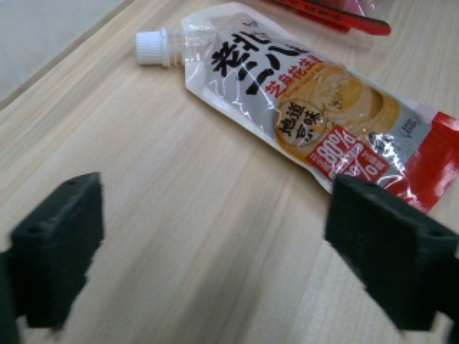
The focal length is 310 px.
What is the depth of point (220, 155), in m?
0.156
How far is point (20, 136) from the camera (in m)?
0.152
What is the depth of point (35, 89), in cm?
16.8
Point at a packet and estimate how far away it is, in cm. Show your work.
Location: (340, 126)
Endpoints: (160, 30), (448, 185)
Span in the image = sqrt((448 - 160)^2 + (185 - 30)^2) = 327 px
Actual span ≈ 16.1 cm
Distance = focal length * actual span / span in the image = 310 * 16.1 / 327 = 15.3 cm
